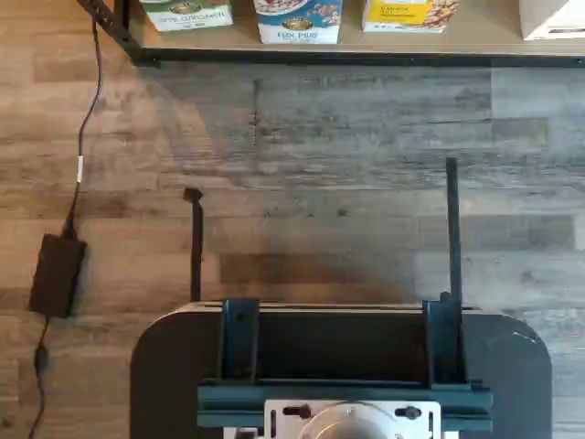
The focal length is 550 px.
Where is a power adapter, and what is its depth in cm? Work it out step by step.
Position in the image: (61, 253)
Edge pixels: (46, 317), (65, 236)
Span in the image = √((65 - 46)² + (317 - 236)²) = 83 px
Actual span ≈ 14.5 cm
Depth = focal length × actual span / span in the image = 550 × 14.5 / 83 = 96.1 cm
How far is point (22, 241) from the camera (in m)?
1.009
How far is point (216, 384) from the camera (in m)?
0.585
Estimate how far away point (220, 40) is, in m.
0.924
